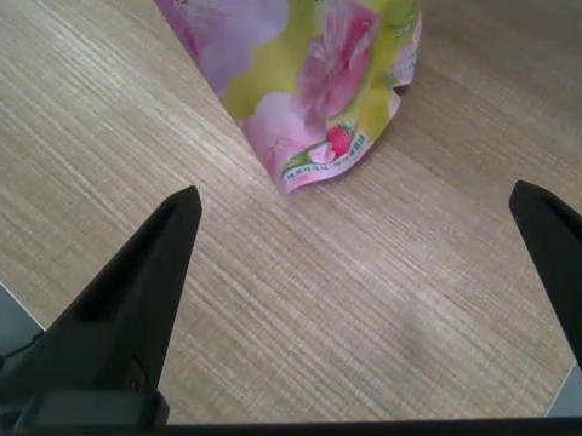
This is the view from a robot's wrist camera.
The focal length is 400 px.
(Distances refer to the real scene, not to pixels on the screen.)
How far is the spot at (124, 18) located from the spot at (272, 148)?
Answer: 0.175m
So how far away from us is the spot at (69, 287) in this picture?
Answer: 0.218m
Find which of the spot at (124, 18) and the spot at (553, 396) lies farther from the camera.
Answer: The spot at (124, 18)
